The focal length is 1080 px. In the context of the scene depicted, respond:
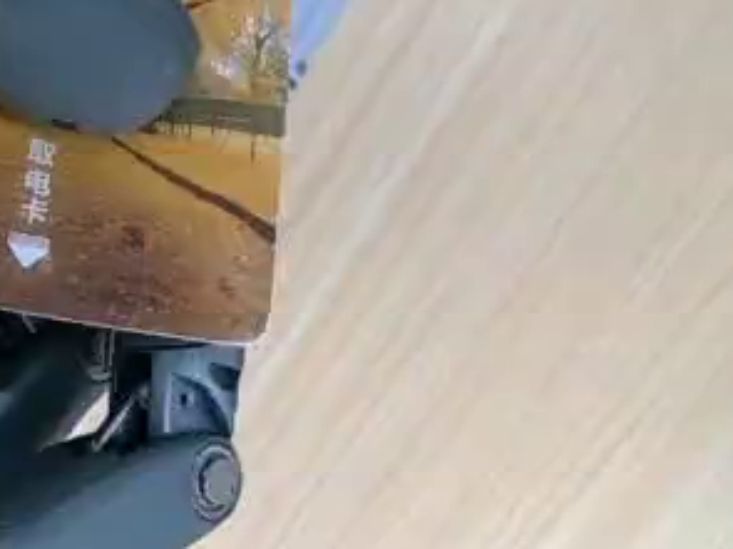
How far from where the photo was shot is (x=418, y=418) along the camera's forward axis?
277 millimetres

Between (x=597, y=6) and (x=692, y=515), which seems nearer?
(x=597, y=6)

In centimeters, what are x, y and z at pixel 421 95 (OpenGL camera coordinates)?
(1.1, 3.9, -24.2)

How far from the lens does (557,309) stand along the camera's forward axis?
11.34 inches

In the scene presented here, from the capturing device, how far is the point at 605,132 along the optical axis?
0.902 ft

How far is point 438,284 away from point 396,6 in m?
0.069

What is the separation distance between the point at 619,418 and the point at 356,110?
13.1 centimetres

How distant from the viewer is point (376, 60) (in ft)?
0.761

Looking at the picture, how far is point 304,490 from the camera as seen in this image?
0.871 feet

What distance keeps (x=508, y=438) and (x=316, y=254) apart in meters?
0.086

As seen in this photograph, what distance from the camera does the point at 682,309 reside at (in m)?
0.312

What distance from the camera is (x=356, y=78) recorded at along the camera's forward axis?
23.1cm

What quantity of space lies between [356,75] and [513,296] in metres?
0.077

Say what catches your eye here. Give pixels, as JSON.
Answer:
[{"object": "card", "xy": [152, 229]}]

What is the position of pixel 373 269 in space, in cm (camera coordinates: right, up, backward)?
(0.1, 0.1, -25.3)

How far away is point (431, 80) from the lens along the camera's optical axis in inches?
9.53

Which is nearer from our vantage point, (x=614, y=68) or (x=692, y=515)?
(x=614, y=68)
